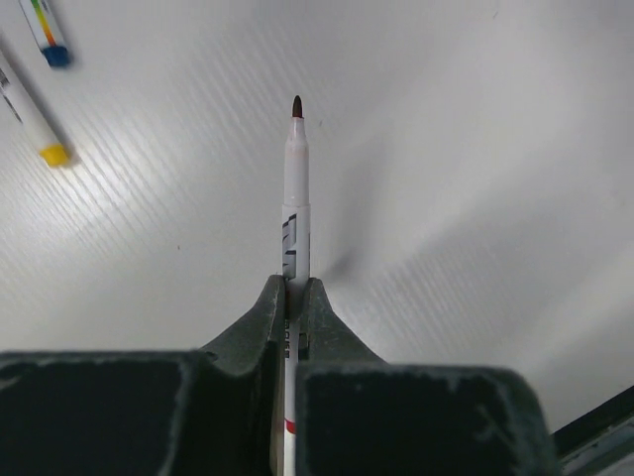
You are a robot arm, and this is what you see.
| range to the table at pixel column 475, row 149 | 19 cm |
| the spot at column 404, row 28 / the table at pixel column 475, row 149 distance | 7 cm |
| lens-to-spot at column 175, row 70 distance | 18 cm |
